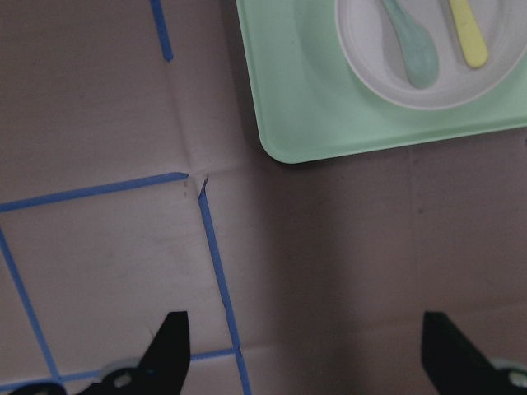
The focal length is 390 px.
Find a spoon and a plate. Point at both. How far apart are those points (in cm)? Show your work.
Spoon: at (420, 53), depth ~ 40.2 cm
Plate: at (365, 29), depth ~ 39.5 cm
Offset across the image ~ 6.3 cm
Depth offset = 40.2 - 39.5 = 0.7 cm
Total distance = sqrt(offset across the image**2 + depth offset**2) = sqrt(6.3**2 + 0.7**2) = 6.3 cm
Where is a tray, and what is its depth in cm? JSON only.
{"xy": [317, 113], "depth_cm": 41.8}
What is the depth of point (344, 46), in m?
0.399
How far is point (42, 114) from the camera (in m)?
0.411
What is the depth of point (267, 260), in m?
0.465
